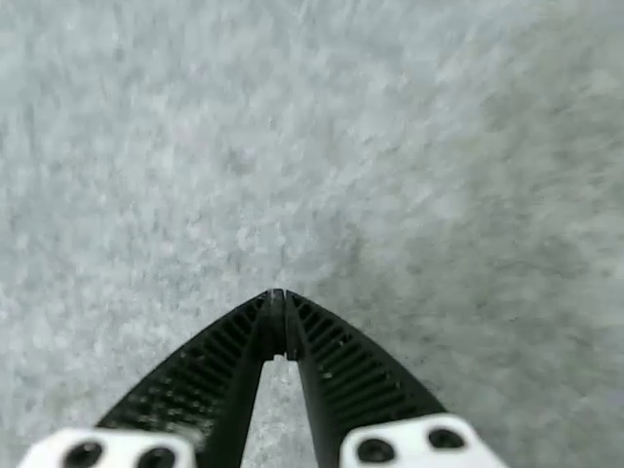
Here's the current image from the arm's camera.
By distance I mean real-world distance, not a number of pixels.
As the crow flies, the spot at column 199, row 310 to the spot at column 154, row 79 is 9.8 cm.
The camera sees the spot at column 66, row 380 at a depth of 16.1 cm.
Measured in 3D, the distance from the spot at column 540, row 285 to the spot at column 207, row 204 is 11.9 cm.
Comparing the spot at column 154, row 79 with the spot at column 540, row 285, the object at greater depth is the spot at column 154, row 79.
